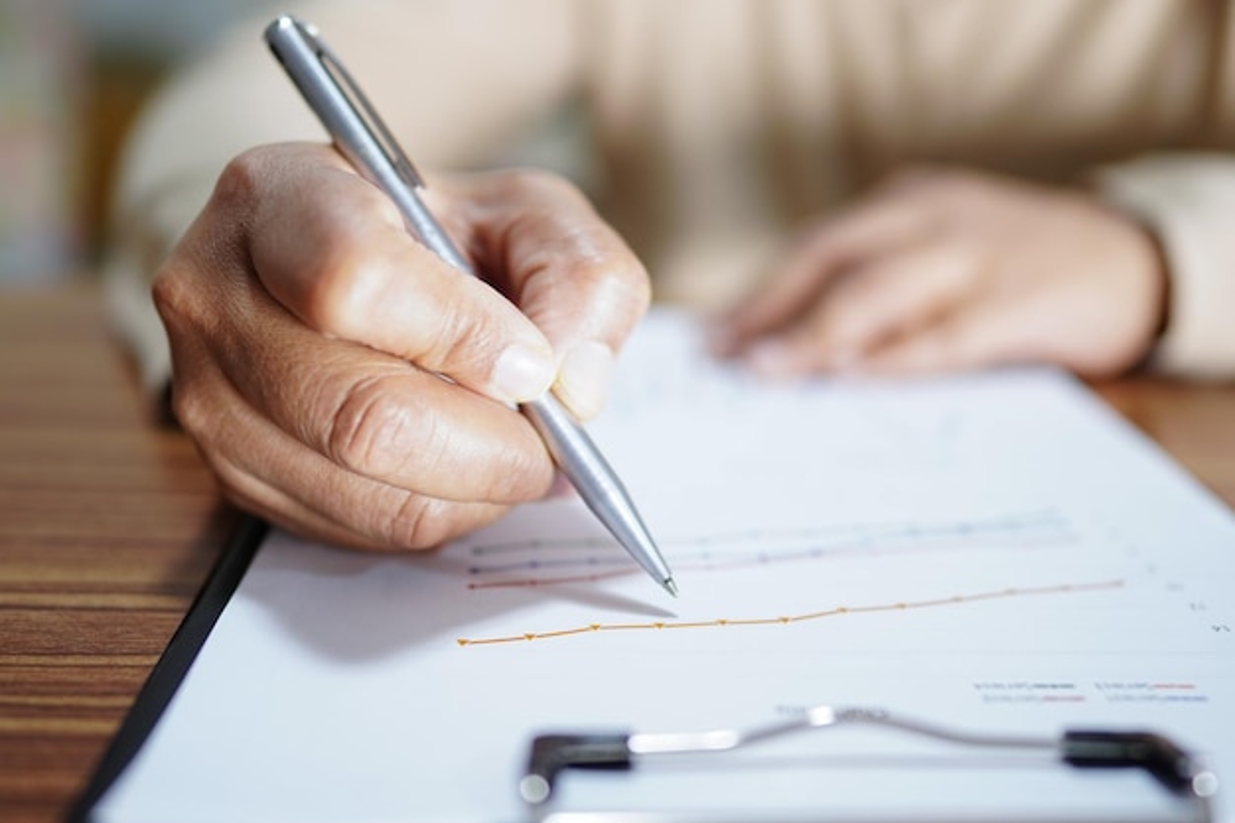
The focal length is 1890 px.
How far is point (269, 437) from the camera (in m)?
0.335
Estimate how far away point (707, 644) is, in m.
0.312
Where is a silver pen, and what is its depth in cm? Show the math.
Position in the image: (401, 190)
Edge pixels: (283, 16), (673, 593)
Span in the image = √((673 - 283)² + (593 - 16)²) = 696 px
Actual span ≈ 12.8 cm
Depth = focal length · actual span / span in the image = 1890 · 12.8 / 696 = 34.8 cm
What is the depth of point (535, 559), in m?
0.348
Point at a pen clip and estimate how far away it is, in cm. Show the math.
Position in the image: (358, 103)
Edge pixels: (290, 16), (421, 188)
Span in the image = √((421 - 290)² + (188 - 16)²) = 216 px
Actual span ≈ 4.1 cm
Depth = focal length · actual span / span in the image = 1890 · 4.1 / 216 = 35.9 cm
